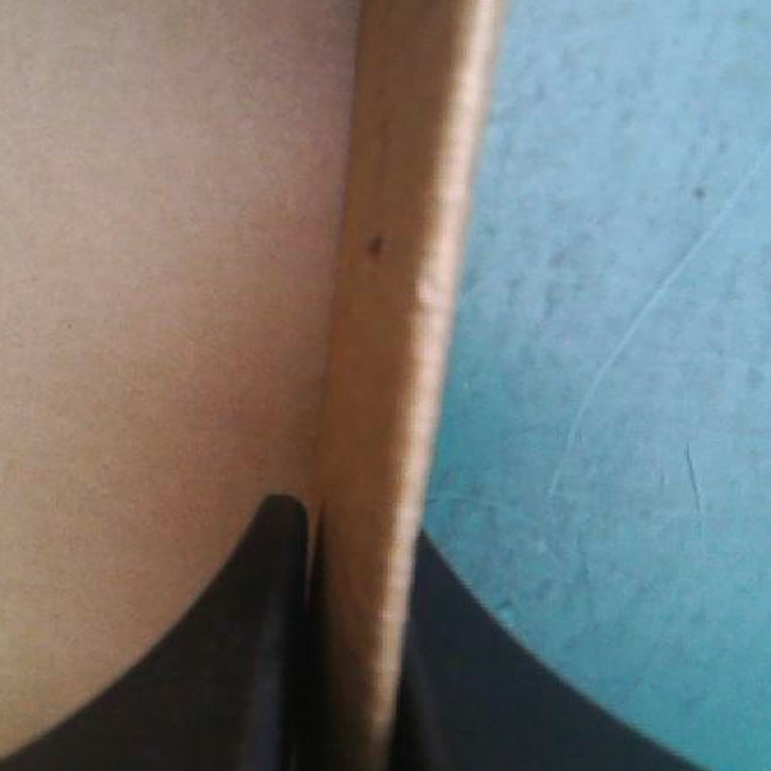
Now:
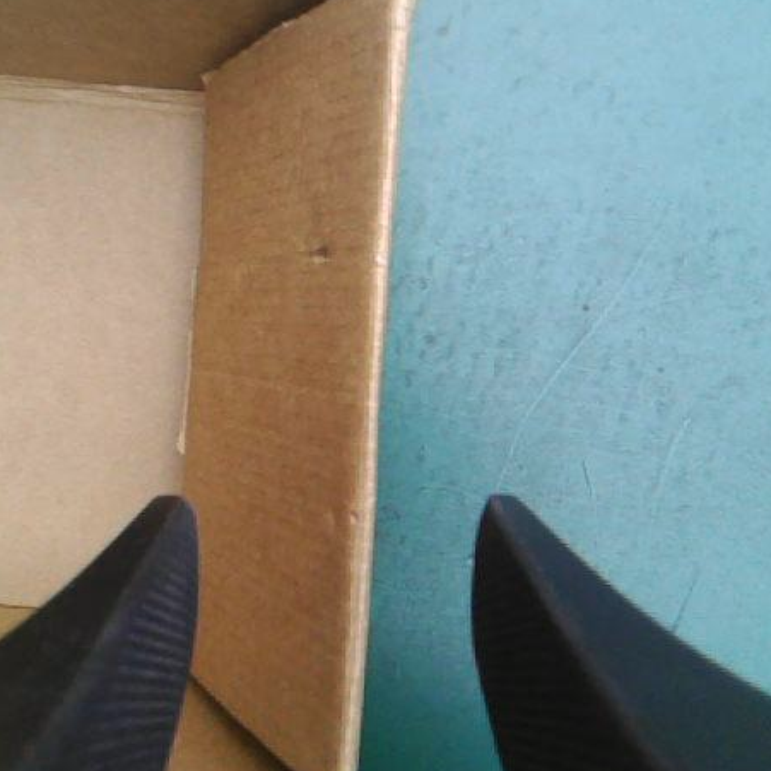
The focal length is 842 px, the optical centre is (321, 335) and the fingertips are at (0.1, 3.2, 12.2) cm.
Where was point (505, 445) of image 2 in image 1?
[561, 428]
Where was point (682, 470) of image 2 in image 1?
out of view
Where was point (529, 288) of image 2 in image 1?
[605, 161]
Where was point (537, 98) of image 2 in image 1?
out of view
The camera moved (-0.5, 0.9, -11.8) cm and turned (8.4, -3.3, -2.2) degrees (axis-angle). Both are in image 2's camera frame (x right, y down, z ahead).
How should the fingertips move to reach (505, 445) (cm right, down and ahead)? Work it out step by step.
In image 1: (561, 428)
Lens distortion: small
Without the rotation = (561, 428) rotated by (-8.4, 3.3, 2.2) degrees = (616, 570)
Parallax in y = 570 − 445 = 125 px
Pixels from centre = 570 − 335 = 235 px
Depth = (focal length × move down − pixels from centre × move ahead) / parallax = (842 × 0.9 − 235 × (-11.8)) / 125 = (757.8 − (-2773)) / 125 = 3530.8 / 125 = 28.2 cm
Right of the camera = (x − centre x) × depth / focal length = (505 − 321) × 28.2 / 842 = 6.2 cm
Down from the camera = (y − centre y) × depth / focal length = (445 − 335) × 28.2 / 842 = 3.7 cm
Offset = (right, down, depth) − fingertips = (6.2, 3.7, 28.2) − (0.1, 3.2, 12.2) = (6.1, 0.5, 16.0) cm
Would closing now pinch that exact spot? no
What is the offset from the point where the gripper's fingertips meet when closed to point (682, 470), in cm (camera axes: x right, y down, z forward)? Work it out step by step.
In image 1: out of view, so can't triangulate
Depth by eye ≈ 27.8 cm
Right of the camera = (x − centre x) × depth / focal length = (682 − 321) × 27.8 / 842 = 11.9 cm
Down from the camera = (y − centre y) × depth / focal length = (470 − 335) × 27.8 / 842 = 4.5 cm
Offset = (right, down, depth) − fingertips = (11.9, 4.5, 27.8) − (0.1, 3.2, 12.2) = (11.8, 1.3, 15.6) cm
Would closing now pinch that exact spot? no
